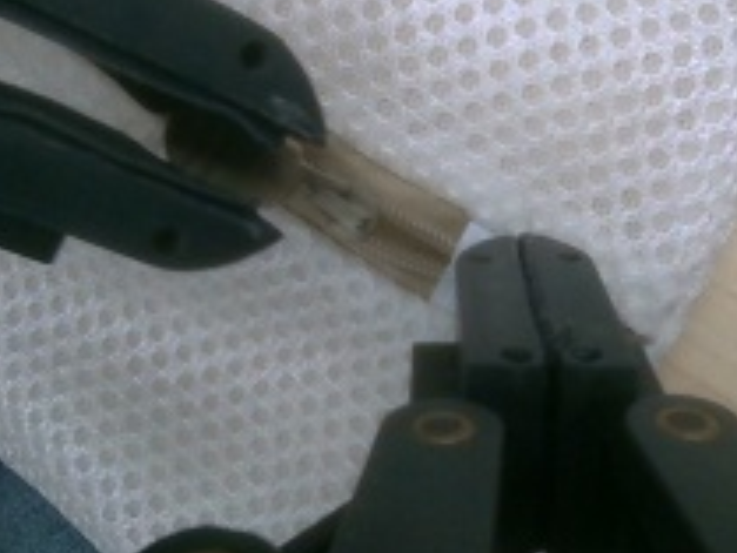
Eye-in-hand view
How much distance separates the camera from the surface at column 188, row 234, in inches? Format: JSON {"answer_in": 3.3}
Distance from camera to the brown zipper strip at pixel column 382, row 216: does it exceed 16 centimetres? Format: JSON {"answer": false}
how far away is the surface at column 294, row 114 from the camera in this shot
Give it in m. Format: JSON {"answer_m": 0.085}
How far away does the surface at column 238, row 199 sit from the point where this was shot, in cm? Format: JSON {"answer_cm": 8.6}
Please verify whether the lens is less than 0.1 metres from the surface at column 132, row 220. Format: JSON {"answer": true}
